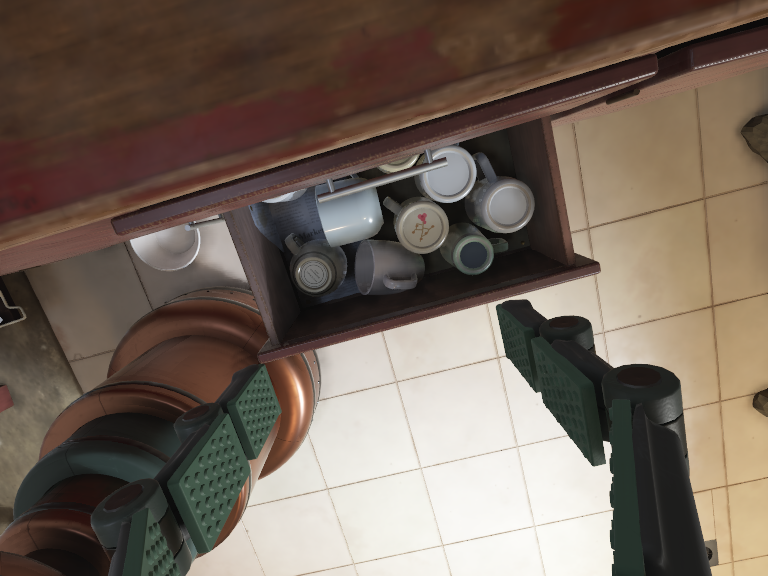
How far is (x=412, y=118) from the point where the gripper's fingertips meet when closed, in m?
0.18

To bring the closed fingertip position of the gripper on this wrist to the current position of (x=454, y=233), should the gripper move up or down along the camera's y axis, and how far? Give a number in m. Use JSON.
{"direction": "up", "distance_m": 0.114}

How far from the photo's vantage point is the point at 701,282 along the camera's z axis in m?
1.14

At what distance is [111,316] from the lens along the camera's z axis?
46.35 inches

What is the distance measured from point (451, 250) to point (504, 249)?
81mm

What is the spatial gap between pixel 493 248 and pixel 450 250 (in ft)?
0.20

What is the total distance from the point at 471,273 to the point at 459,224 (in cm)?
10.5

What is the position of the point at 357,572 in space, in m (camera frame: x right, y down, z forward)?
(-0.088, 0.942, 1.392)

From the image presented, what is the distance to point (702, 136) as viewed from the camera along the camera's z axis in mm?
1047

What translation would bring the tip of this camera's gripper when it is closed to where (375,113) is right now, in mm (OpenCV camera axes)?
(-6, -144, 99)

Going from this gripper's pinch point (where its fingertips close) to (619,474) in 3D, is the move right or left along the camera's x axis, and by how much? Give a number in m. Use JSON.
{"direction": "right", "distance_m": 0.041}

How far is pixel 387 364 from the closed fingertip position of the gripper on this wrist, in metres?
1.06

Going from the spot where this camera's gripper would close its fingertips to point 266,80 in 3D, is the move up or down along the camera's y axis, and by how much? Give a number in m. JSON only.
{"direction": "up", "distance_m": 0.163}

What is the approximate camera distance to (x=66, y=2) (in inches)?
9.90

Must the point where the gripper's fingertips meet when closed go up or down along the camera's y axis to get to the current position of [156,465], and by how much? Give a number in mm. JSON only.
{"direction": "down", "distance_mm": 238}

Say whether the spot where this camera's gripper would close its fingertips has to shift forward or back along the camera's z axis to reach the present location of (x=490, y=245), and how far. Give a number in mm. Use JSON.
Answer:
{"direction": "forward", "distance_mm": 403}

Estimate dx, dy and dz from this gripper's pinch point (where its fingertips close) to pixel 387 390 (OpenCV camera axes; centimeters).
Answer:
(1.0, 26.5, 106.0)

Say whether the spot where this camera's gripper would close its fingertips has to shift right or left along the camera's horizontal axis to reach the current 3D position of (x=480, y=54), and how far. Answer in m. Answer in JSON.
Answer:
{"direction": "right", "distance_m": 0.059}

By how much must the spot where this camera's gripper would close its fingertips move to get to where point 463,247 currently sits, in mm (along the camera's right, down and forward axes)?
(108, -89, 406)

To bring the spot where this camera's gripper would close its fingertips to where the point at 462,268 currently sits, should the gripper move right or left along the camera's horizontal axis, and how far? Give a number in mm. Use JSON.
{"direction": "right", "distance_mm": 108}
